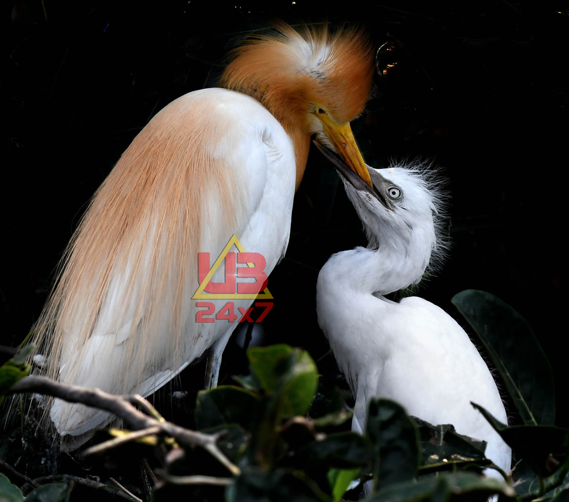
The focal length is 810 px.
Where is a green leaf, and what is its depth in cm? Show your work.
Pixel: (443, 489)
Edge pixels: (366, 499), (510, 486)
Apparent size = √((510 − 366)² + (499 − 486)²) = 145 px
Physical size ≈ 8.9 cm
Depth = focal length × physical size / apparent size = 810 × 8.9 / 145 = 49.7 cm
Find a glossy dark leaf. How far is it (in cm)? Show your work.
Pixel: (512, 354)
Edge pixels: (471, 289), (553, 422)
Apparent size = √((553 − 471)² + (422 − 289)²) = 156 px
Physical size ≈ 13.1 cm
Depth = focal length × physical size / apparent size = 810 × 13.1 / 156 = 68.0 cm
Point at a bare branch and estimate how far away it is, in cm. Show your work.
Pixel: (123, 412)
Edge pixels: (25, 376), (239, 469)
Apparent size = √((239 − 25)² + (469 − 376)²) = 233 px
Physical size ≈ 15.2 cm
Depth = focal length × physical size / apparent size = 810 × 15.2 / 233 = 52.8 cm
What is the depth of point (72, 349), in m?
1.002
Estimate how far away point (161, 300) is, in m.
1.012
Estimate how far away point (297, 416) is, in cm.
53.1
